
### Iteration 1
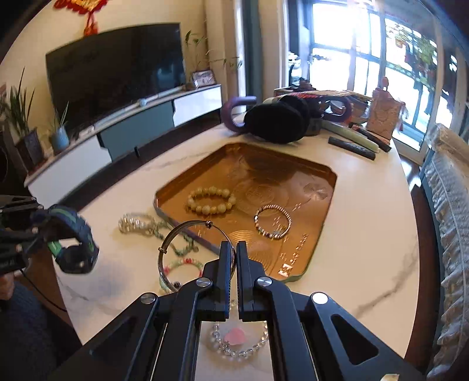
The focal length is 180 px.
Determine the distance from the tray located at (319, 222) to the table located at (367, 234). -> Approx. 8.5cm.
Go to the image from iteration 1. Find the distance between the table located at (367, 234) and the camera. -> Approx. 21.9cm.

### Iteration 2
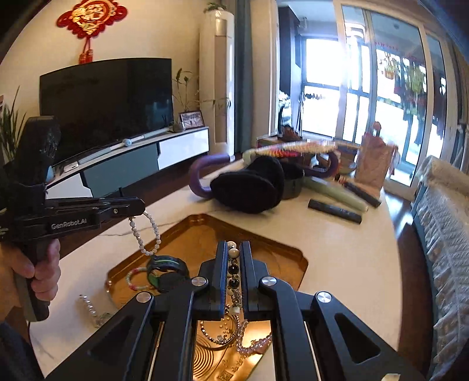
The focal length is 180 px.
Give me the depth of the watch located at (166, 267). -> Approx. 20.4cm.
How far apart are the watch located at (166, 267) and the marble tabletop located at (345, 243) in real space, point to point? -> Approx. 33.4cm.

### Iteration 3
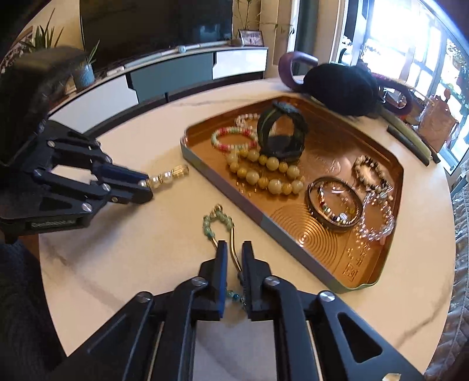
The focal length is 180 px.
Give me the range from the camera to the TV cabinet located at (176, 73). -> Approx. 90.3cm.
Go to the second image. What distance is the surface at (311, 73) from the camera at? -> Approx. 254.6cm.
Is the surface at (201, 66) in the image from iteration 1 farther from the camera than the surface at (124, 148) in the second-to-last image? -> Yep.

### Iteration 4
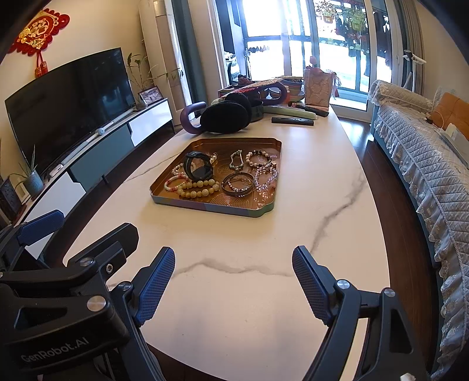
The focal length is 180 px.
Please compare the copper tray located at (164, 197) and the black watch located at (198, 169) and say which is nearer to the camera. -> The copper tray.
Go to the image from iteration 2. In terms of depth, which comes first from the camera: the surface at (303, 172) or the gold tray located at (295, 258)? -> The gold tray located at (295, 258).
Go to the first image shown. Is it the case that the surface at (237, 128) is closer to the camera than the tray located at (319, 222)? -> Nope.
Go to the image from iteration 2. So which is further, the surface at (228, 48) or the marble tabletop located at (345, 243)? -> The surface at (228, 48).
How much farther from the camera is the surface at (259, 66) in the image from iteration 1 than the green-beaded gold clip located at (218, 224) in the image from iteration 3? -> 150.7cm.
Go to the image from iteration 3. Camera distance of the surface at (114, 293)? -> Approx. 10.7cm.
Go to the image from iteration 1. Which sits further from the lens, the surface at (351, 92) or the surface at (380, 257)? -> The surface at (351, 92).
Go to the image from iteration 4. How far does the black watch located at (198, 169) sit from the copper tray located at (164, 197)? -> Approx. 10.3cm.
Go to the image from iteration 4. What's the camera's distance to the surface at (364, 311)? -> Approx. 5.0cm.
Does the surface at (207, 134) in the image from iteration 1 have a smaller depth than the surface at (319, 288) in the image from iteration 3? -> Nope.
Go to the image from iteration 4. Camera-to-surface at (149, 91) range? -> Approx. 136.7cm.
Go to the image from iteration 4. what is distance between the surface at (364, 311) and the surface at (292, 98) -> Approx. 91.7cm.
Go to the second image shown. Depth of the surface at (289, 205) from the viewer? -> Approx. 43.8cm.
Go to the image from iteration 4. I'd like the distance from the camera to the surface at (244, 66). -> Approx. 264.5cm.
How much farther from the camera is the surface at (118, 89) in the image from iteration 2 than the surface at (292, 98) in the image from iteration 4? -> 15.4cm.
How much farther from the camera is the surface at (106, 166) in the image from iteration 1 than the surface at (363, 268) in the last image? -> 85.3cm.
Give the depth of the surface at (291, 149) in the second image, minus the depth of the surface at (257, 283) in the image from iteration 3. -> 35.8cm.
